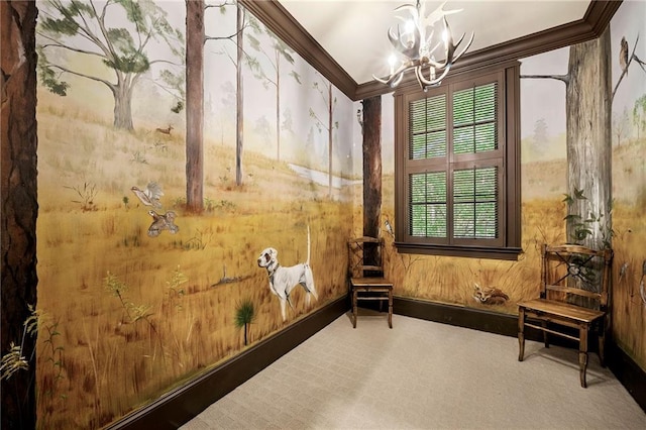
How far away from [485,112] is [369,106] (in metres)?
1.38

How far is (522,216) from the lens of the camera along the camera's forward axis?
2807 mm

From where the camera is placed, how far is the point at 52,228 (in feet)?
3.80

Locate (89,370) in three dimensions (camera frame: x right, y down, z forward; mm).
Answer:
(-1115, 744, 1286)

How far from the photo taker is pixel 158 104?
5.06ft

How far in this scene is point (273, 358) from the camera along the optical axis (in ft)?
7.64

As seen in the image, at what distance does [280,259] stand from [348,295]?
151 cm

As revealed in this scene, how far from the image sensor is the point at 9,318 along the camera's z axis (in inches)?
41.8

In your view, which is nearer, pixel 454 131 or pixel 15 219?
pixel 15 219

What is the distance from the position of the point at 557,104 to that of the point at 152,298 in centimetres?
379

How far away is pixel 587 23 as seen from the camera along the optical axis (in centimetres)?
245

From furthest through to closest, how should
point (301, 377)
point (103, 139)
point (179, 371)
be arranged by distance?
1. point (301, 377)
2. point (179, 371)
3. point (103, 139)

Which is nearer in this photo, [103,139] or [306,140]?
[103,139]

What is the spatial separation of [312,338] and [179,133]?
2.25 metres

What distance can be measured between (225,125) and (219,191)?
47 centimetres

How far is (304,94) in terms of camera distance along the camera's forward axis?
2.77 metres

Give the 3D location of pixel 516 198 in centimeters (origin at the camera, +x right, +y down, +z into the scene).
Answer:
(202, -17, 281)

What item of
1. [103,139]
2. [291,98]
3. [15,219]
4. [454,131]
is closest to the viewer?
[15,219]

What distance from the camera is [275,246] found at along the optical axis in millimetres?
2389

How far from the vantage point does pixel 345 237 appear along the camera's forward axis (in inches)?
141

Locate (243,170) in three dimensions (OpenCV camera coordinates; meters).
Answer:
(-0.61, -0.35, 2.07)

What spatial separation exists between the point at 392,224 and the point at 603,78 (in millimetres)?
2340

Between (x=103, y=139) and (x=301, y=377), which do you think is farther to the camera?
(x=301, y=377)
